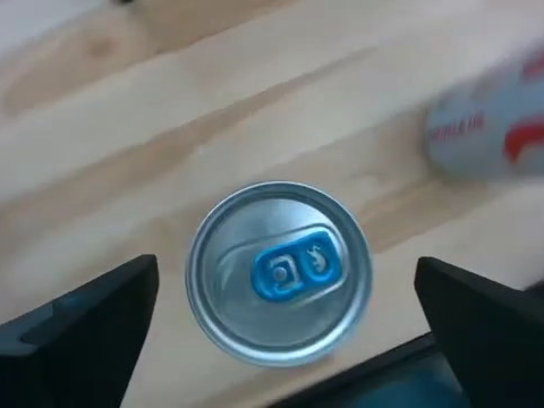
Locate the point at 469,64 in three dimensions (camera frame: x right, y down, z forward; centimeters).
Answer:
(12.9, -9.2, 24.6)

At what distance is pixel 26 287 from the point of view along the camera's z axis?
0.225m

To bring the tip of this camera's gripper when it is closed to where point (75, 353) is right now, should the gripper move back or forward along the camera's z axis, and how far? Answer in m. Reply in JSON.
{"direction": "back", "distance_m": 0.047}

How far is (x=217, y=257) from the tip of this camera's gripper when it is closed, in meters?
0.022

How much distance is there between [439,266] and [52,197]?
223mm

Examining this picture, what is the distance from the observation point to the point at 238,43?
0.230m

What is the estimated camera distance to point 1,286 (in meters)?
0.224

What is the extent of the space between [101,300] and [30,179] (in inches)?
7.66

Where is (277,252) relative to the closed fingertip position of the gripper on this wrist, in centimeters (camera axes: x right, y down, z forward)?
(-0.4, -0.6, -0.6)

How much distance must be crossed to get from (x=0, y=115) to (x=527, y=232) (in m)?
0.350

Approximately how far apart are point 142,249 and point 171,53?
125mm

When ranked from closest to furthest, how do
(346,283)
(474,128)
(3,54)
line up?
(346,283) < (474,128) < (3,54)

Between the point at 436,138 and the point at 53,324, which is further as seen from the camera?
the point at 436,138

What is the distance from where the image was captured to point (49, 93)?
0.221 meters

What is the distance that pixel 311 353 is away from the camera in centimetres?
10.4

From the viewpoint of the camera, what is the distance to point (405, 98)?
0.794 feet

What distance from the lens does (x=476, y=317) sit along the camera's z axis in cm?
8.4

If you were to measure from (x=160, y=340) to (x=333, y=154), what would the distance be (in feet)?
0.541

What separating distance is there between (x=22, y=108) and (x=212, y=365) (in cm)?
20.4

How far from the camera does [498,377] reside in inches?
3.08

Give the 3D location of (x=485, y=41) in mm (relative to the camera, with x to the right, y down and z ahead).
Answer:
(140, -107, 246)

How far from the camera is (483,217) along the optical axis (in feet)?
0.818

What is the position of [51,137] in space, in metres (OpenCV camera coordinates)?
(-0.138, -0.042, 0.222)

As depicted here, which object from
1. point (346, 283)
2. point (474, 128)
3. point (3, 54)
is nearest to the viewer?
point (346, 283)

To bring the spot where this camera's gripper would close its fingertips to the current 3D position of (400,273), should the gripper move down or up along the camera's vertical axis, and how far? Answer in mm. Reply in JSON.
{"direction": "down", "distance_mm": 26}

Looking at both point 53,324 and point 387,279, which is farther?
point 387,279

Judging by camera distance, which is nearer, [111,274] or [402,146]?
[111,274]
